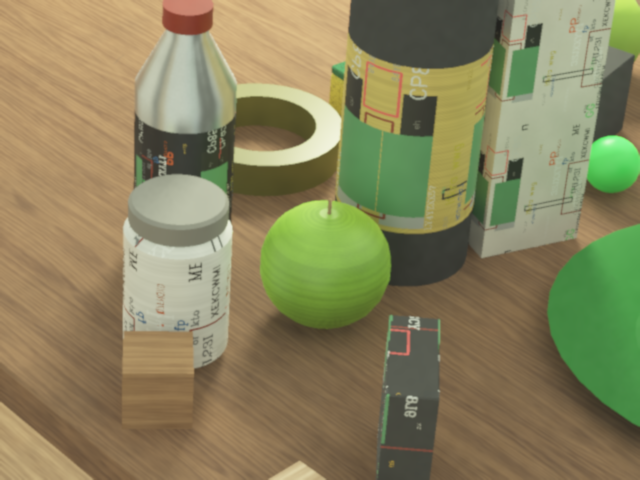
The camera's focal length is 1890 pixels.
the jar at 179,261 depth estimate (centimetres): 104.7
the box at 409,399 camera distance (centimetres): 96.2
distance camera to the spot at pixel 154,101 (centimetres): 111.5
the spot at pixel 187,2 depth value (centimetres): 110.9
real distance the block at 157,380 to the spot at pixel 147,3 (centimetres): 52.9
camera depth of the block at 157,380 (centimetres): 103.4
